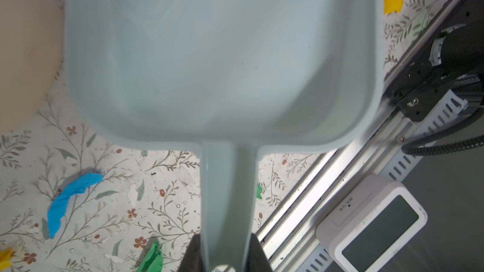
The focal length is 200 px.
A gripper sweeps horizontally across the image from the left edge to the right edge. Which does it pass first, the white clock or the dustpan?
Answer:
The dustpan
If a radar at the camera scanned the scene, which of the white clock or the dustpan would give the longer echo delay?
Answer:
The white clock
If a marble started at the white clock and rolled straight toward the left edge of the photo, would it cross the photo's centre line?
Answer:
Yes
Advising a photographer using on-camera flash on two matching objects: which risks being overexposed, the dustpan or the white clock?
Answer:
The dustpan
